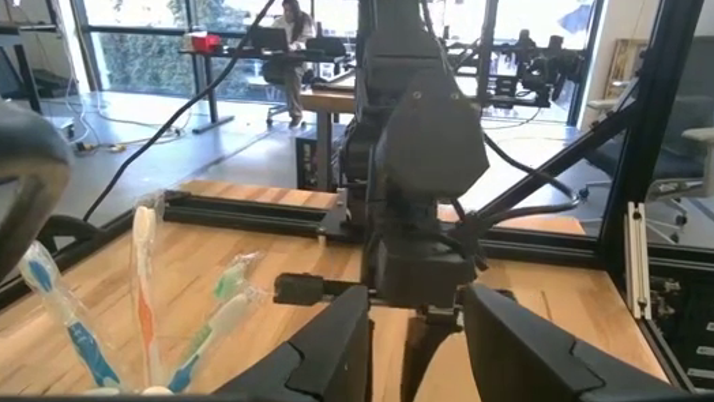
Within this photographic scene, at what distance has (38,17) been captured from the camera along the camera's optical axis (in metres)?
3.940

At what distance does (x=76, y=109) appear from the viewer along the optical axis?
4537 millimetres

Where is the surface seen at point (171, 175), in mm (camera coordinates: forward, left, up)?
(3379, 1385, 190)

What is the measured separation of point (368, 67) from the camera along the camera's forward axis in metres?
0.347

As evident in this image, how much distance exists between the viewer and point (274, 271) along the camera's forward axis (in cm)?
59.7

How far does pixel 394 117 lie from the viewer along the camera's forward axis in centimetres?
26.3

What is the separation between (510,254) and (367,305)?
0.586 meters

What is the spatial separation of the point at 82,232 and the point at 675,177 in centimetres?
245.7

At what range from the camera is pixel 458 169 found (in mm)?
256

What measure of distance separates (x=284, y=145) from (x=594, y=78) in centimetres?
296.0

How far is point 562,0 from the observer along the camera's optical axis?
13.251ft

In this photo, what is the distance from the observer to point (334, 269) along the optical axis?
606 mm

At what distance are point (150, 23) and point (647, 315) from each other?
5.251 m

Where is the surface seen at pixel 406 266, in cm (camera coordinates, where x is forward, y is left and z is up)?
(26.5, -3.0, -4.0)

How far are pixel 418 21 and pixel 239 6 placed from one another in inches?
181.51

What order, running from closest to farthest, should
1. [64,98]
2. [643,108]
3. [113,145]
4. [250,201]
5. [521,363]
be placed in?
[521,363]
[643,108]
[250,201]
[113,145]
[64,98]

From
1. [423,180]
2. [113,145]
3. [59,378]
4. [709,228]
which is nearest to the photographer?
[423,180]

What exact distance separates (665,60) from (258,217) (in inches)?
23.60

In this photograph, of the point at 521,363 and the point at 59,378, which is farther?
the point at 59,378

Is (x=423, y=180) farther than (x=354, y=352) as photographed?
Yes

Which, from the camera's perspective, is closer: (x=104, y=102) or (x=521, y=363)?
(x=521, y=363)

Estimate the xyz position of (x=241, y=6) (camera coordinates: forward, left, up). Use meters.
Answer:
(4.455, 1.121, 1.908)

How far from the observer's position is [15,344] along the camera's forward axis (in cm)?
46.2
